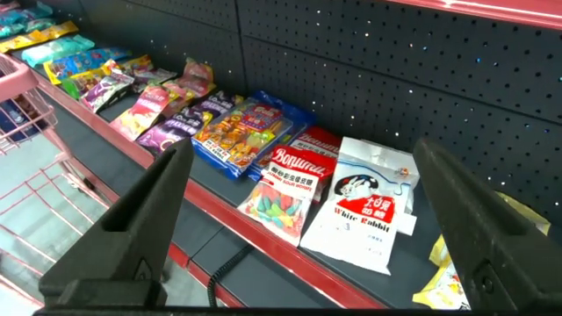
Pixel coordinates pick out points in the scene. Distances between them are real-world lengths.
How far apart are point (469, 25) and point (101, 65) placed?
1.000 meters

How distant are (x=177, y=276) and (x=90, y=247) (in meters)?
0.974

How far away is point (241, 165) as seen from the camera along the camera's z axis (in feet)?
1.837

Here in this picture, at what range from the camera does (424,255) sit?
452 millimetres

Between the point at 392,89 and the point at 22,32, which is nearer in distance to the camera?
the point at 392,89

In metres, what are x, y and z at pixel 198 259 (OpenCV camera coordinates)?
(-0.256, 0.311, 0.886)

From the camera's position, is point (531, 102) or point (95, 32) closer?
point (531, 102)

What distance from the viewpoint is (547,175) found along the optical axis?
1.503 ft

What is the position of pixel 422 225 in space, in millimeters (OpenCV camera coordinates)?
(238, 114, 490)

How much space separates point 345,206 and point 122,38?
38.35 inches

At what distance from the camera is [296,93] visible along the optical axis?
2.175 ft

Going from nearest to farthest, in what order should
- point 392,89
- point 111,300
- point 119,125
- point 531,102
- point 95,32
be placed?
1. point 111,300
2. point 531,102
3. point 392,89
4. point 119,125
5. point 95,32

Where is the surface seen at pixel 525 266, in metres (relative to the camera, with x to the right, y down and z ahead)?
(0.057, 0.025, 0.069)

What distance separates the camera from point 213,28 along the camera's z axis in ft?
2.307

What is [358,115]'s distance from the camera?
0.599 meters

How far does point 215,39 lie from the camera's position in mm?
723

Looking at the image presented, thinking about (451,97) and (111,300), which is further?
(451,97)

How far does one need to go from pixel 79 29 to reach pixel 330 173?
124.7 centimetres

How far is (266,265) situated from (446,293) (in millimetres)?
553

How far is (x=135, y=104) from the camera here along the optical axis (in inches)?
28.74

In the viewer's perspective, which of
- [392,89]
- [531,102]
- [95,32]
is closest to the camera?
[531,102]

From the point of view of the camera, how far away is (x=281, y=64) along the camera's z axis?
641mm

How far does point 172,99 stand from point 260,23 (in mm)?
290
